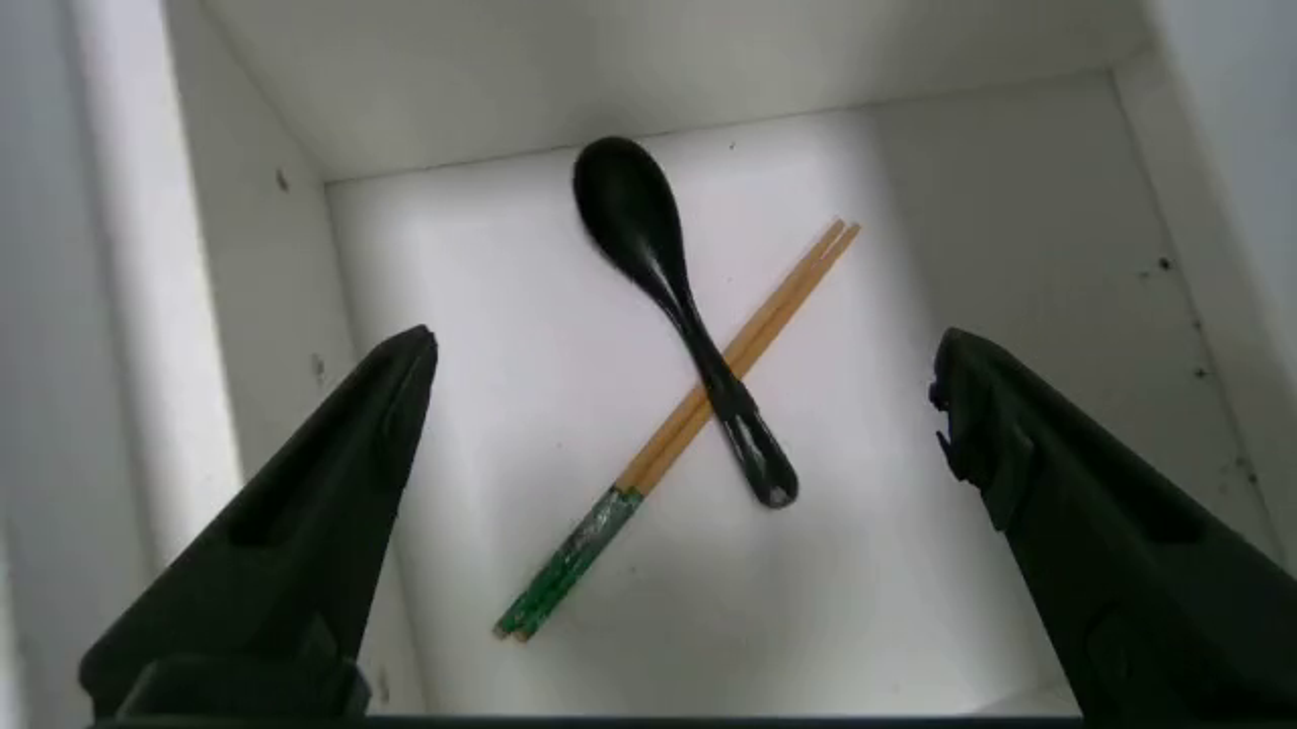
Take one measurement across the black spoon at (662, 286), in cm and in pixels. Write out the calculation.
Actual span ≈ 16.2 cm
Edges: (600, 142), (751, 489)
Span in the image = √((751 − 600)² + (489 − 142)²) = 378 px
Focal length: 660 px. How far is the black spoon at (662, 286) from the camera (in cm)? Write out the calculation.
Distance = focal length × actual span / span in the image = 660 × 16.2 / 378 = 28.3 cm
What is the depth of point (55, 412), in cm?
10.9
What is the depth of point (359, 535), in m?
0.088
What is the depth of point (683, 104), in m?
0.274
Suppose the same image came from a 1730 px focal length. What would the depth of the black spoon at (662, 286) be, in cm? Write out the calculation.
Distance = focal length × actual span / span in the image = 1730 × 16.2 / 378 = 74.1 cm
